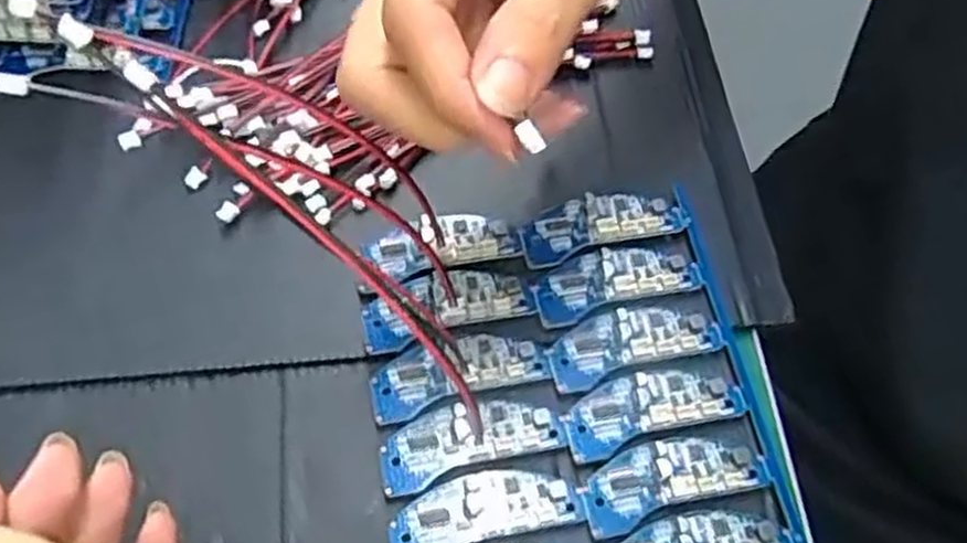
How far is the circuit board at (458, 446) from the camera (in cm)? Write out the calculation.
Opposite edges: (380, 473), (558, 417)
Actual span ≈ 6.4 cm
Span in pixels = √((558 - 380)² + (473 - 417)²) = 187 px
Focal length ≈ 860 px
Distance = focal length × actual span / span in pixels = 860 × 6.4 / 187 = 29.4 cm
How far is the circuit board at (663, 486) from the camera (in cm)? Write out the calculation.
Opposite edges: (585, 515), (757, 454)
Actual span ≈ 6.2 cm
Span in pixels = √((757 - 585)² + (515 - 454)²) = 182 px
Distance = focal length × actual span / span in pixels = 860 × 6.2 / 182 = 29.3 cm
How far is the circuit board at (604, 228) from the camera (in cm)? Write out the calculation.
Opposite edges: (523, 245), (677, 202)
Actual span ≈ 6.4 cm
Span in pixels = √((677 - 523)² + (245 - 202)²) = 160 px
Distance = focal length × actual span / span in pixels = 860 × 6.4 / 160 = 34.4 cm
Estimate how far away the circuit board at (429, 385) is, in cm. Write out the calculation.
Opposite edges: (371, 400), (544, 348)
Actual span ≈ 6.5 cm
Span in pixels = √((544 - 371)² + (400 - 348)²) = 181 px
Distance = focal length × actual span / span in pixels = 860 × 6.5 / 181 = 30.9 cm
